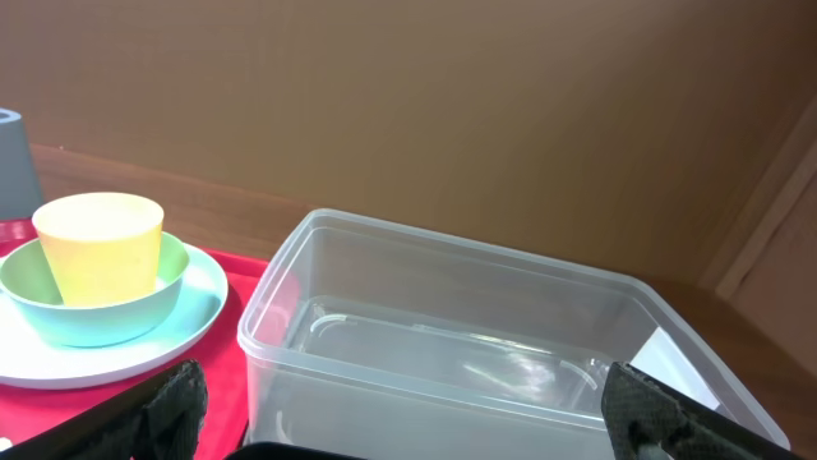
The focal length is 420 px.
Horizontally speaking, is the bowl at (x=78, y=326) right of the tool tip?
[1] No [2] Yes
[1] No

Horizontally speaking, is the cup at (x=97, y=228) right of the tool tip?
[1] No [2] Yes
[1] No

Along the gripper's axis, how far is the bowl at (x=78, y=326) ahead of the jaws?
[1] 1.4 in [2] 5.9 in [3] 2.8 in
[2] 5.9 in

What's the remaining forward stroke to the cup at (x=97, y=228)?
[1] 13.2 in [2] 24.4 in [3] 7.1 in
[3] 7.1 in

